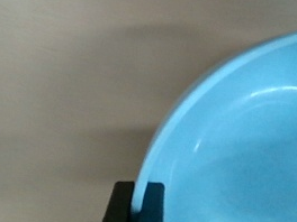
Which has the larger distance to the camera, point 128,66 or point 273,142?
point 128,66

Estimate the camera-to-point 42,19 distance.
214 mm

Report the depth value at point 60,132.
230 mm

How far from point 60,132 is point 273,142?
108 mm

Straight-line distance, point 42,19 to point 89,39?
25 mm

